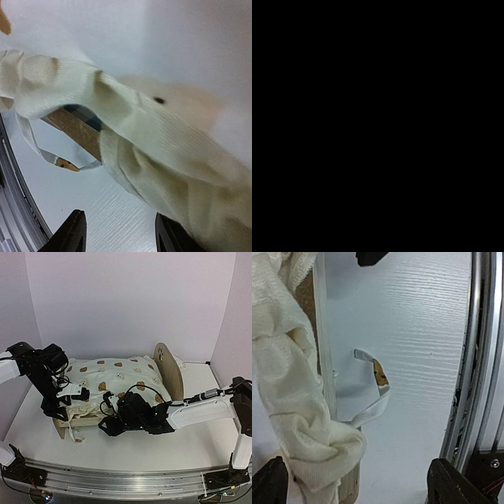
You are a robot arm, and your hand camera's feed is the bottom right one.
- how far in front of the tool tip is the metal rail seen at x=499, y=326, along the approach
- About 18.4cm.
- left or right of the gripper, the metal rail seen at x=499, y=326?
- For the metal rail seen at x=499, y=326, it's right.
